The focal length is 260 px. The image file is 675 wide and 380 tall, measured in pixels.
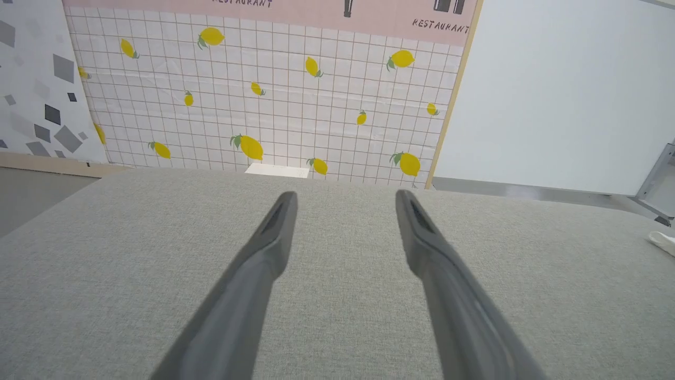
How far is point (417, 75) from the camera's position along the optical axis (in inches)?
33.19

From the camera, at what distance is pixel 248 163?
39.58 inches

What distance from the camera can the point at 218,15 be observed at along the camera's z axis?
30.18 inches

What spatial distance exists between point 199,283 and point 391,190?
316 millimetres

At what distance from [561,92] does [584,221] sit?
2.876ft

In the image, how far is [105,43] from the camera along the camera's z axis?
80.0cm

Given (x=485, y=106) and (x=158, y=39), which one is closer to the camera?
(x=158, y=39)

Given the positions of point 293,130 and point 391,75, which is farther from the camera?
point 293,130

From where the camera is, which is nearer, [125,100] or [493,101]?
[125,100]

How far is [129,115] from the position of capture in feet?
3.02

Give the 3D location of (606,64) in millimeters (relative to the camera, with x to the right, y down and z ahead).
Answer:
(1063, -463, 959)

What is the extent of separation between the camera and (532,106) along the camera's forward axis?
1048 millimetres

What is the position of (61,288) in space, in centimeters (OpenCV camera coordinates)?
(-25.2, 9.8, 22.3)

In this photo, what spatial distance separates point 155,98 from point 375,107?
76.6 centimetres

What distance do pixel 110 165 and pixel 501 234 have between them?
52.35 inches

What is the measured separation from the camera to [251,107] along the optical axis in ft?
2.95

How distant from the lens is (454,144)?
44.61 inches
